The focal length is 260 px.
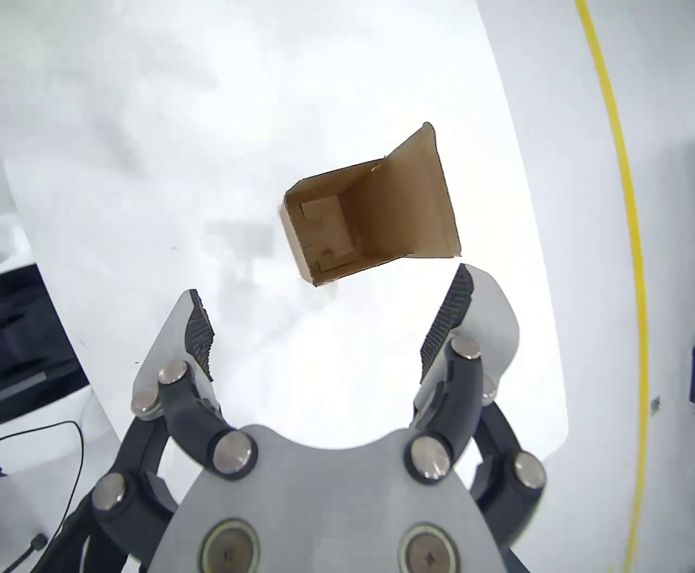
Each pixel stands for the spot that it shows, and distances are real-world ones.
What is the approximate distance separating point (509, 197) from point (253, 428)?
43.2cm

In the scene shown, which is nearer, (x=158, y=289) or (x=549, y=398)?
(x=158, y=289)

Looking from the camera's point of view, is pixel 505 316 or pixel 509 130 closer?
pixel 505 316

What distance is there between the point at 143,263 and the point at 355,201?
0.773 ft

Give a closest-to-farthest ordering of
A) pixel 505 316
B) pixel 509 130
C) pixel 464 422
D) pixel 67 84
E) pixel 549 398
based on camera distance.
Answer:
1. pixel 464 422
2. pixel 505 316
3. pixel 67 84
4. pixel 509 130
5. pixel 549 398

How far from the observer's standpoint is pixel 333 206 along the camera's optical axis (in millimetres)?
304

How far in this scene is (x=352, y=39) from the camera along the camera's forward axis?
0.967ft

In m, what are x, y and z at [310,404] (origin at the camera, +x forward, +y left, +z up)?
(0.325, 0.029, -0.157)

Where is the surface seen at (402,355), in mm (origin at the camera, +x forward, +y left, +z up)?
(345, -90, -102)

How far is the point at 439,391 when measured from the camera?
0.071m

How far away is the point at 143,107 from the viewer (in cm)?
25.5

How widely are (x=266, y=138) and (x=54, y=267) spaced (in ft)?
0.845

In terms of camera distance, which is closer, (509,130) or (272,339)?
(272,339)

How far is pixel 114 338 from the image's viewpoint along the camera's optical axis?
0.896 ft

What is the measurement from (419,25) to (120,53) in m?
0.350

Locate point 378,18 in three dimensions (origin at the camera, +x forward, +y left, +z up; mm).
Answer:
(299, -57, 323)

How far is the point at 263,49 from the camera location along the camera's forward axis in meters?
0.275

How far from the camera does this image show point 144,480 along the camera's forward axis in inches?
2.52

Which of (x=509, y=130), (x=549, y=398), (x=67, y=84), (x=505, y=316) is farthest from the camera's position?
(x=549, y=398)

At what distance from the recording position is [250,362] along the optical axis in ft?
1.003

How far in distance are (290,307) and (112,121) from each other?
0.873 ft

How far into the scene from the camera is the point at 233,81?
27.2 centimetres

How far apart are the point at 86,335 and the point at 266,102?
0.318 m
